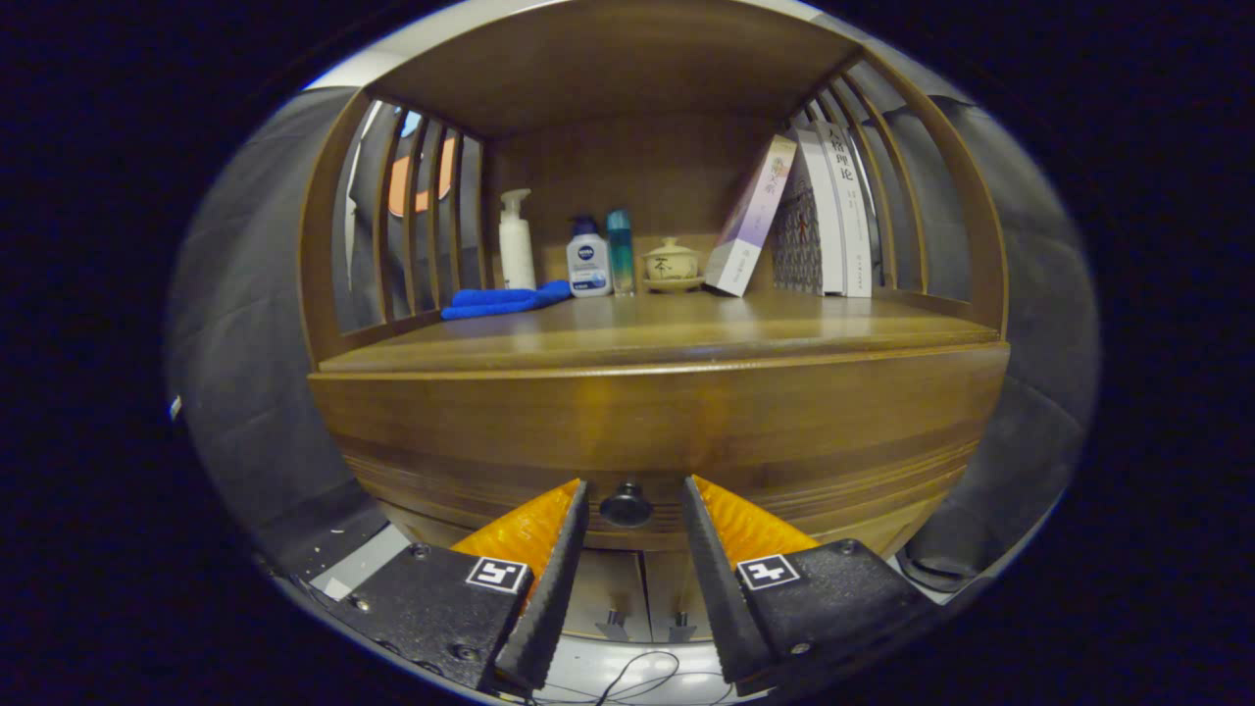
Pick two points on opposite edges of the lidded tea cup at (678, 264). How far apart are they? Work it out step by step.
Physical size: about 7.1 cm
Opposite edges: (644, 266), (698, 264)
Size in pixels = sqrt((698 - 644)^2 + (266 - 264)^2) = 54 px
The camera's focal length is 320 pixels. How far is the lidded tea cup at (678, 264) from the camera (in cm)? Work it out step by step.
Depth = focal length * physical size / size in pixels = 320 * 7.1 / 54 = 42.1 cm
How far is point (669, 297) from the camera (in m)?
0.36
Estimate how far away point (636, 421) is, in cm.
13.8
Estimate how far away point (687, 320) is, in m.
0.20
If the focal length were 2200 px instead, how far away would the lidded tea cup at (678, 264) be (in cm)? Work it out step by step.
Depth = focal length * physical size / size in pixels = 2200 * 7.1 / 54 = 289.3 cm
